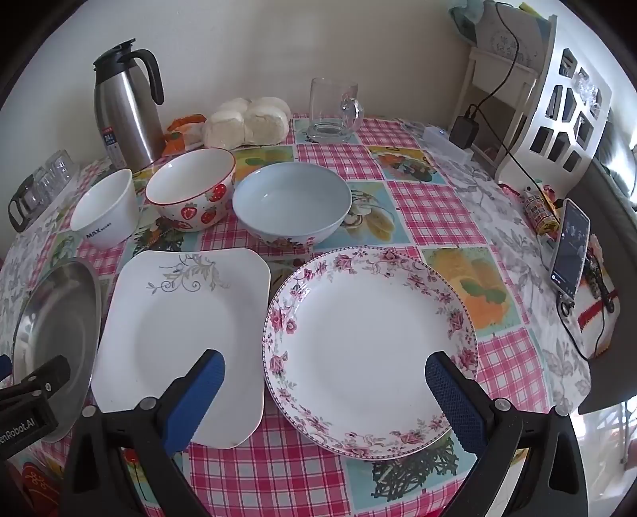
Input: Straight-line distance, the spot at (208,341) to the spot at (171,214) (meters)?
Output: 0.133
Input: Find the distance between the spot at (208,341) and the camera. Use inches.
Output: 7.3
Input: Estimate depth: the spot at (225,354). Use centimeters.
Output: 18.2
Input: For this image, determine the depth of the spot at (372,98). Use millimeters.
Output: 477
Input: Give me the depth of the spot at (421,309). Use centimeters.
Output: 21.5
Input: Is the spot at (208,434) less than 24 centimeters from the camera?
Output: Yes.
